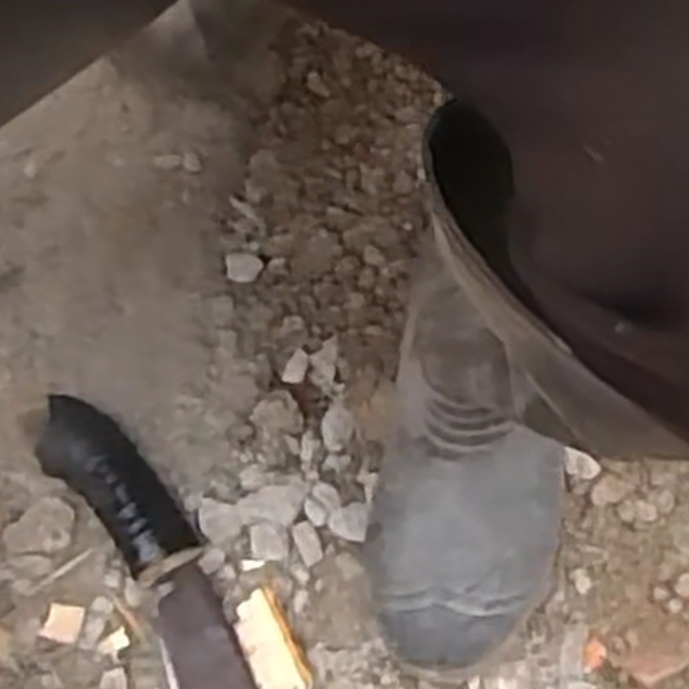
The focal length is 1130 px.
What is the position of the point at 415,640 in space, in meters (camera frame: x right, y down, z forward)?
(0.037, 0.157, 0.598)

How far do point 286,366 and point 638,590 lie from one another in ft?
0.818

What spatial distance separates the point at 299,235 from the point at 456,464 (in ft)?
0.658

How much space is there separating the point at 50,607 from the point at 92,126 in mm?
311

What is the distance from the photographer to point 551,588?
0.645m

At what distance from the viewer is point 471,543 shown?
0.619 meters

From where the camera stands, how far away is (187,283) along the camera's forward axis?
71.9 cm

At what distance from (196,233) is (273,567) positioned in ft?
0.723

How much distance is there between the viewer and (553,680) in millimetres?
626

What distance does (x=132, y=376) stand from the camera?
702 millimetres

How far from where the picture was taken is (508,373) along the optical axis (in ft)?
1.710

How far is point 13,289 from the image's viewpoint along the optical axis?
2.352ft

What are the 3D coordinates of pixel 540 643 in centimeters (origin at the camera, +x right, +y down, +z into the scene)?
(11.0, 16.8, 63.5)

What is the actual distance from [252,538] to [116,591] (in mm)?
86

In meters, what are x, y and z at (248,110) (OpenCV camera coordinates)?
(-0.065, -0.157, 0.751)

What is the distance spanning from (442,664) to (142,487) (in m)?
0.198

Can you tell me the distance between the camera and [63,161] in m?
0.736

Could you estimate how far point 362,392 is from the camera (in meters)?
0.704
